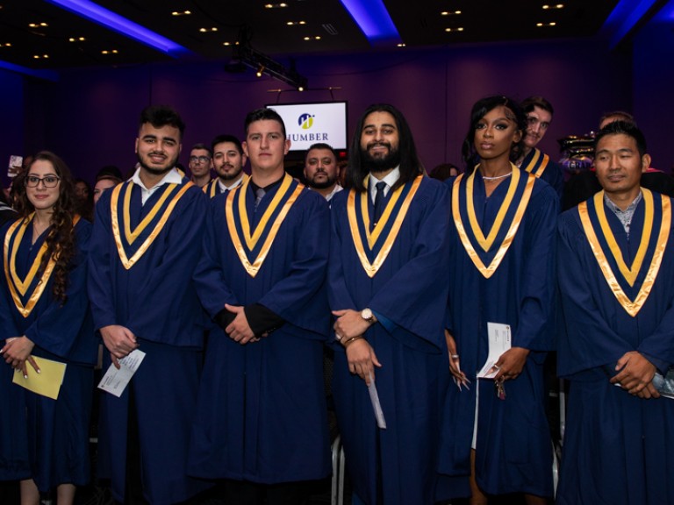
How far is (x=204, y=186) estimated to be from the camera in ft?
19.1

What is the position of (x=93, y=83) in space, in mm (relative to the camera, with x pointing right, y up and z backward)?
(-5489, 3808, -14156)

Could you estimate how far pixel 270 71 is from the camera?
11.1 metres

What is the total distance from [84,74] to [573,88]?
1046 cm

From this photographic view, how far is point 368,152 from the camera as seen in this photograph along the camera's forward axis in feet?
10.3

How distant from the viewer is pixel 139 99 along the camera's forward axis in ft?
45.4

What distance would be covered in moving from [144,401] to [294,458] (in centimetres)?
79

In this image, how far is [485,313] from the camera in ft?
9.70

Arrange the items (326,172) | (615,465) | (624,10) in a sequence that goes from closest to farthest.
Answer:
(615,465)
(326,172)
(624,10)

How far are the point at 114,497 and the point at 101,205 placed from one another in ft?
4.90

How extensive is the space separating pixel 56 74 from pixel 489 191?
45.6ft

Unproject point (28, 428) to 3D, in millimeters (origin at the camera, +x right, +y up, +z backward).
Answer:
(-1612, -919, -3281)

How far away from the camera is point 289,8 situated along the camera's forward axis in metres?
9.48

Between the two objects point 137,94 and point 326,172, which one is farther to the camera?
point 137,94

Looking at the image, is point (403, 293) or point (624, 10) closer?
point (403, 293)

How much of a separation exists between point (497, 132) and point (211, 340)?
1.76 meters

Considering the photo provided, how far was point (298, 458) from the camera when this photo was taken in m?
3.04

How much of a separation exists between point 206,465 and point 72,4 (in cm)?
923

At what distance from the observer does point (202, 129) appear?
43.9ft

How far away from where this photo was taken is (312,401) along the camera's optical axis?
3.09 metres

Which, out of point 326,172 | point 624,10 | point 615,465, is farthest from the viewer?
point 624,10

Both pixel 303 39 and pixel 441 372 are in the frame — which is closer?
pixel 441 372

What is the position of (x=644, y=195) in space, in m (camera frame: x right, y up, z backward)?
(1.44, 0.27, -2.95)
